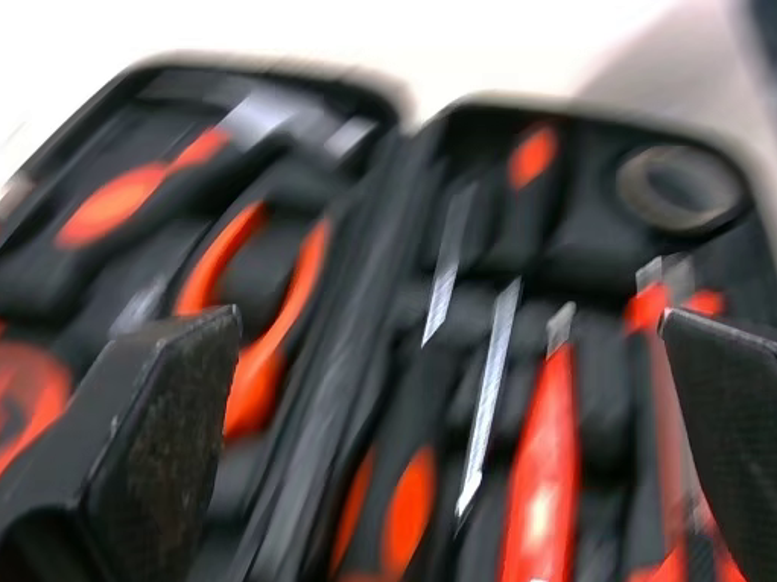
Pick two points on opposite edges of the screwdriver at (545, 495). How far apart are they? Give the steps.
Real size ~ 1.9 cm
Edge pixels: (509, 492), (574, 499)
Size in pixels = sqrt((574 - 509)**2 + (499 - 492)**2) = 65 px
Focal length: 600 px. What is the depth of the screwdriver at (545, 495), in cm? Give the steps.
Depth = focal length * real size / size in pixels = 600 * 1.9 / 65 = 17.5 cm
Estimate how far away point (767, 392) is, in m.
0.07
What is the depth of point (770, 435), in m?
0.07
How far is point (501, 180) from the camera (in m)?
0.24
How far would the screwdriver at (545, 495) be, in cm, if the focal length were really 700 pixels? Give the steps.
Depth = focal length * real size / size in pixels = 700 * 1.9 / 65 = 20.5 cm
